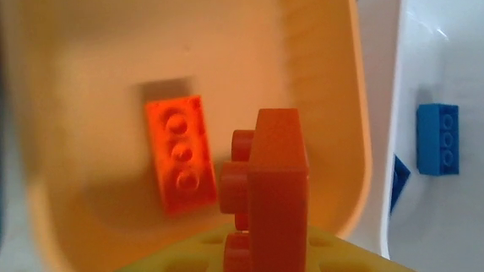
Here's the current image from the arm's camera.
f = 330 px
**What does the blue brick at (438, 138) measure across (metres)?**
Just about 0.039 metres.

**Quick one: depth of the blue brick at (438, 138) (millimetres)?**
291 millimetres, roughly.

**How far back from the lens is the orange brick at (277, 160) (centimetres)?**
Close to 5.4 centimetres.

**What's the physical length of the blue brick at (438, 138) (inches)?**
That's around 2.5 inches.

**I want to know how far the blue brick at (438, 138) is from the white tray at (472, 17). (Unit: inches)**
Close to 4.7 inches.

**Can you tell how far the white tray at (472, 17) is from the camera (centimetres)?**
It's 30.7 centimetres away.

